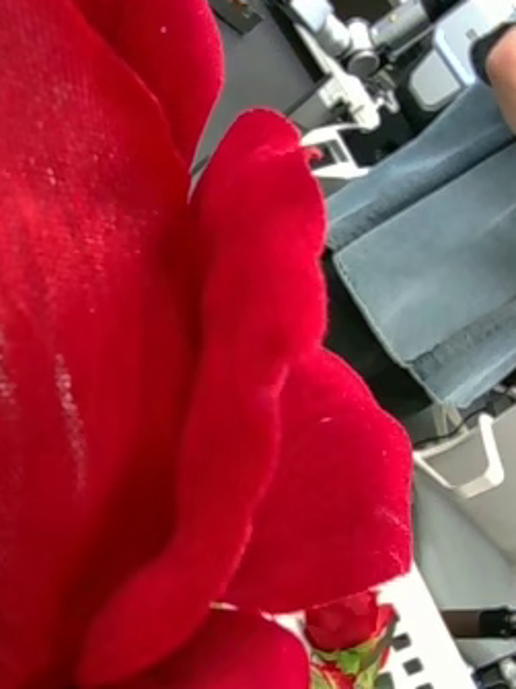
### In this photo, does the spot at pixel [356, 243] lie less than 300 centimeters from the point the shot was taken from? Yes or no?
Yes.

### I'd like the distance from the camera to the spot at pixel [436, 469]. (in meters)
1.914 meters.

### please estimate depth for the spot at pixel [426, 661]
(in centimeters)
74.8 centimeters.

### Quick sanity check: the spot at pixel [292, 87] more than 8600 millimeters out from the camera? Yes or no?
No.

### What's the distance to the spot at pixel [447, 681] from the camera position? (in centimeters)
73.6 centimeters.

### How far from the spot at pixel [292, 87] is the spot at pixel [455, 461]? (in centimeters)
383.9 centimeters.

